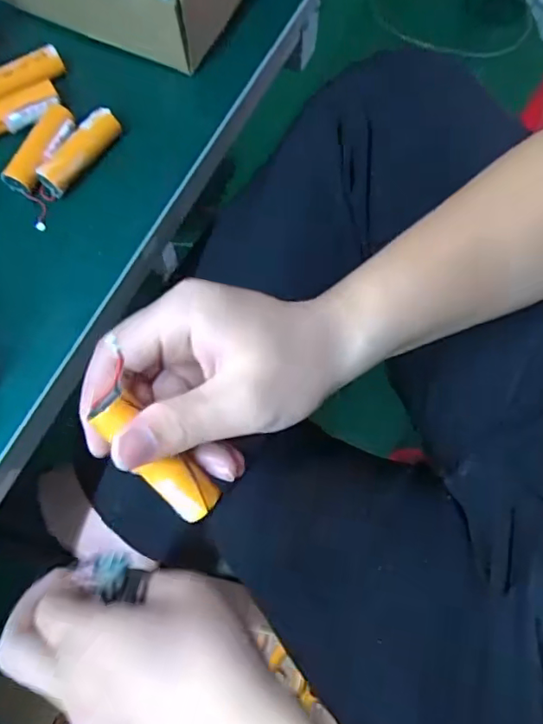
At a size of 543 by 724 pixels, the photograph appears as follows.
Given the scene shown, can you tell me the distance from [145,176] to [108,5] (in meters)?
0.127

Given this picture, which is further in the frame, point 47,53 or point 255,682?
point 47,53

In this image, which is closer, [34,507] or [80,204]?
[80,204]

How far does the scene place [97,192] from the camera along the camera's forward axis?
0.419m

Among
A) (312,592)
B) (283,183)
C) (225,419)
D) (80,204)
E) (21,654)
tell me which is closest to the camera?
(225,419)

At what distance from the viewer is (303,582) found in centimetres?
46.9

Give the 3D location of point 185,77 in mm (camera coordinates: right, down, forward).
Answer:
(-70, -233, 449)

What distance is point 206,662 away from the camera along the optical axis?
258mm

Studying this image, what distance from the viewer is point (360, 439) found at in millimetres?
558

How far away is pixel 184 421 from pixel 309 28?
0.473 m

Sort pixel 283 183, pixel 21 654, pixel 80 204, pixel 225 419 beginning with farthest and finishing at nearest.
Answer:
pixel 283 183, pixel 80 204, pixel 21 654, pixel 225 419

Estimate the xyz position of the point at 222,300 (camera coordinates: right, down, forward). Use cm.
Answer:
(-2.3, -3.0, 26.2)

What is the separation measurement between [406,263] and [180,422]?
158 mm

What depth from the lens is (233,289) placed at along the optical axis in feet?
0.892

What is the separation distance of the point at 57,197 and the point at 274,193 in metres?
0.214

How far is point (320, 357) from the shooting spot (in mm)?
270

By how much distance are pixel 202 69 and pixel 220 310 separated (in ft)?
0.971

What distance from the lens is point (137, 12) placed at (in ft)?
1.359

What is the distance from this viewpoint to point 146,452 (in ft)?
0.756

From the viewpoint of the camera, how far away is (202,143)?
43.9 cm

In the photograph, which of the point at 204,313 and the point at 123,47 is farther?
the point at 123,47

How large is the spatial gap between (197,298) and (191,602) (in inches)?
6.02

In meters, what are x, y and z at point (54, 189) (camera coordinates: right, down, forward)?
(-0.159, -0.127, 0.403)
